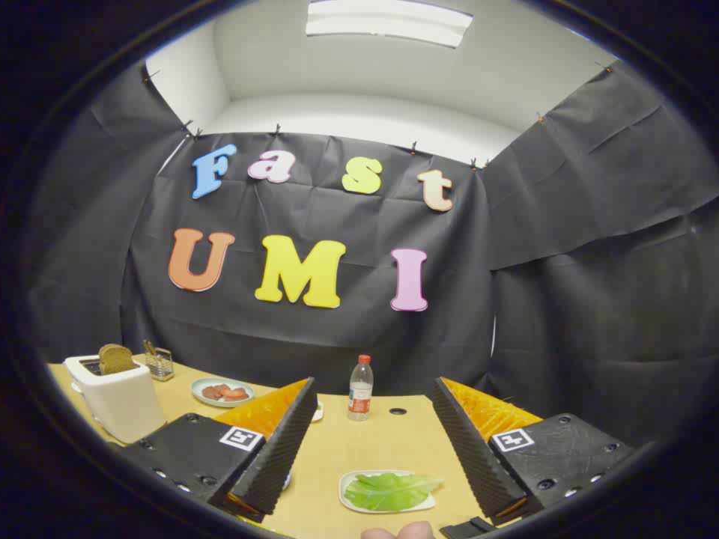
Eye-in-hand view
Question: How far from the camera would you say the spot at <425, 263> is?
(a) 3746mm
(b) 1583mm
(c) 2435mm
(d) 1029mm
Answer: d

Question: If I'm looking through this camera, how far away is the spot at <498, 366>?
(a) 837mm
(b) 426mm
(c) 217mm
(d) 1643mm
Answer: a

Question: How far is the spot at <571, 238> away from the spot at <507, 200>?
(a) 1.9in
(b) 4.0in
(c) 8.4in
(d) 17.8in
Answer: d

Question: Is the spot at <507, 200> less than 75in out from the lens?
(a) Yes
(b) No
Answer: a

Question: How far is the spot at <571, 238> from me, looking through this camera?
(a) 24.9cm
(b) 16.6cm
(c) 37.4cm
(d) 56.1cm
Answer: d

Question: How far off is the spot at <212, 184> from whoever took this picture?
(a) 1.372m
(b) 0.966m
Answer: b

